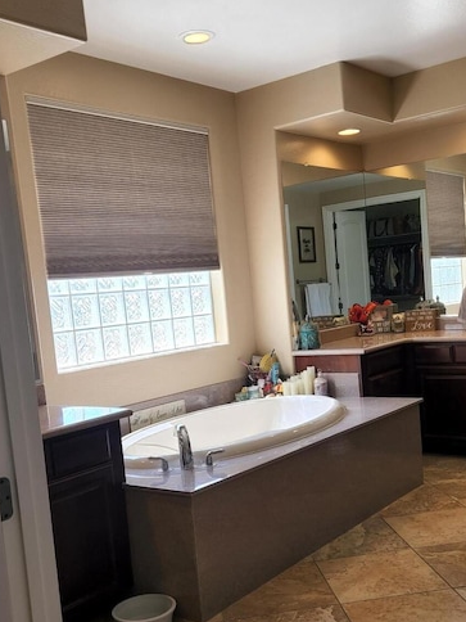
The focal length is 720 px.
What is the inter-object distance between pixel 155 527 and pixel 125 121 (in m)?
2.49

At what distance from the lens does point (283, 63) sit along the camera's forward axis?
15.1ft

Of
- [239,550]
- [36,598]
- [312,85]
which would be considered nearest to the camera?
[36,598]

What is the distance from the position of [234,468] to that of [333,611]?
2.32 ft

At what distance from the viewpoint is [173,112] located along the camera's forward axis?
4.66 metres

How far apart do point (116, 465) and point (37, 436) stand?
1567 millimetres

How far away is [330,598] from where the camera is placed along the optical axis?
114 inches

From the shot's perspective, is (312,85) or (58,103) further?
(312,85)

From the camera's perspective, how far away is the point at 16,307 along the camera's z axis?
1.43 meters

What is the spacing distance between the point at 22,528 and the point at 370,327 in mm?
4418

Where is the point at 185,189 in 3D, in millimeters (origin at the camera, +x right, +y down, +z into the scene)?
(-300, -768, 4717)

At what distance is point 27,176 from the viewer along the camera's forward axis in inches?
149

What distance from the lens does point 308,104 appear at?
4.79 meters

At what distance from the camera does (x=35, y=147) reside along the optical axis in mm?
3867

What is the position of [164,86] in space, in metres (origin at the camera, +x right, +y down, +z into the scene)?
(-0.42, -1.37, 4.61)

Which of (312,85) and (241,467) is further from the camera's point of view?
(312,85)

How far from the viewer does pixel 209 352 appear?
4789 millimetres

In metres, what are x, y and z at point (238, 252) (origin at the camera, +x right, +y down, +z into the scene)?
(0.04, -0.40, 5.07)

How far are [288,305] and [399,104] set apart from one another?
5.19ft

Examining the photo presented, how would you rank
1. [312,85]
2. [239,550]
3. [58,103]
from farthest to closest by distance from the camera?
[312,85], [58,103], [239,550]

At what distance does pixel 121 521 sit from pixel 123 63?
269 cm

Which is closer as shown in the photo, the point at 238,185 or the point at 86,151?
the point at 86,151

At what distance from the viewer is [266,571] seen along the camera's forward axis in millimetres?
3103
